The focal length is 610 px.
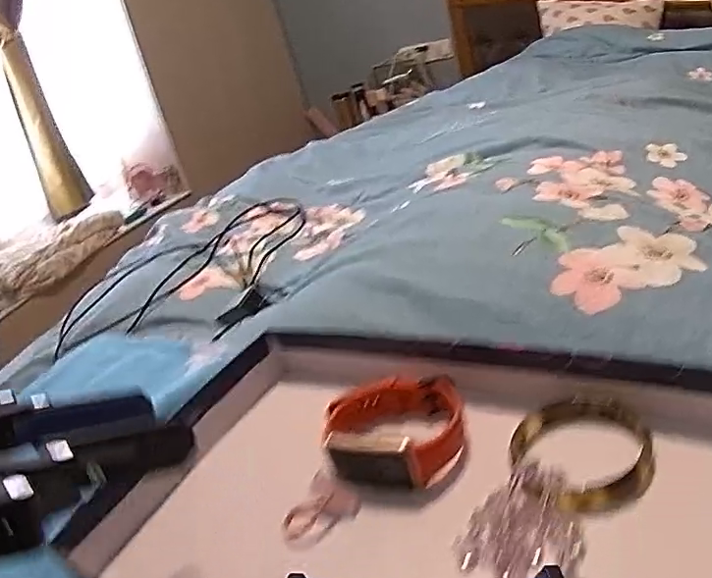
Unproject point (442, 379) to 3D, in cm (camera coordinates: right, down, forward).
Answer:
(4.2, 4.4, 28.8)

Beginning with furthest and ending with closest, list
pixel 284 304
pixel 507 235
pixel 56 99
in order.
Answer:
pixel 56 99 > pixel 284 304 > pixel 507 235

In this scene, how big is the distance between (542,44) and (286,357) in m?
1.82

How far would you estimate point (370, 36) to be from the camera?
262.5cm

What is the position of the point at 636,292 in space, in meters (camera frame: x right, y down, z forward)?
(0.225, -0.005, 0.454)

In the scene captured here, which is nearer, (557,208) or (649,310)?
(649,310)

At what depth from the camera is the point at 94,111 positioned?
2.46 meters

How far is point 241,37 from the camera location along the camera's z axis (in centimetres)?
268.3

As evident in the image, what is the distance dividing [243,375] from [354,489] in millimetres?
120

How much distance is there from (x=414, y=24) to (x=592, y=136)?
1.89 meters

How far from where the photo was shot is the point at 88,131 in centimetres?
246.5

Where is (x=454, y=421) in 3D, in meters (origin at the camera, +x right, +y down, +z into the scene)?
(0.043, 0.057, 0.256)

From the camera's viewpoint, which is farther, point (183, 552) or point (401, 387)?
point (401, 387)

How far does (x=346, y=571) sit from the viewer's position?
22.0 centimetres

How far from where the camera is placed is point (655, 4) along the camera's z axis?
1.69m

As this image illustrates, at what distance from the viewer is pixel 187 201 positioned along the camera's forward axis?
255.1 cm

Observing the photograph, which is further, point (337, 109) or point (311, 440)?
point (337, 109)

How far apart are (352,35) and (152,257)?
6.601 feet

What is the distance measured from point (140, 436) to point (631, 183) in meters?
0.67

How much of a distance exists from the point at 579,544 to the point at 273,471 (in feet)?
0.52

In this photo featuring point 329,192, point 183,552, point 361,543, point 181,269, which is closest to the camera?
point 361,543

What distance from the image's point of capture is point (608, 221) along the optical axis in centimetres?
55.4

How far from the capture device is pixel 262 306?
2.380 feet
